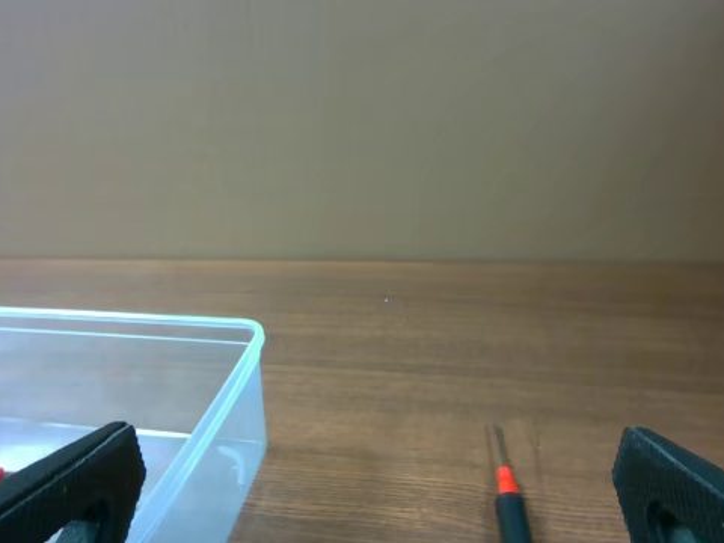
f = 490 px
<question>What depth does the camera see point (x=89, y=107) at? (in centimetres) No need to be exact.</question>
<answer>62 cm</answer>
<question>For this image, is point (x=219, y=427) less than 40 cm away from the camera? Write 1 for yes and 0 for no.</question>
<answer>1</answer>
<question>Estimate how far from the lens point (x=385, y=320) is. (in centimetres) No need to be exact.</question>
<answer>51 cm</answer>
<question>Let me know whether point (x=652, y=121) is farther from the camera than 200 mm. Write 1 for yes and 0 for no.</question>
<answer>1</answer>
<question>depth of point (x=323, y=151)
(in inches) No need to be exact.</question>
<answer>24 in</answer>
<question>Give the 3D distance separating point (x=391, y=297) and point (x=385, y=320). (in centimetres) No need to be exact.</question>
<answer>5 cm</answer>
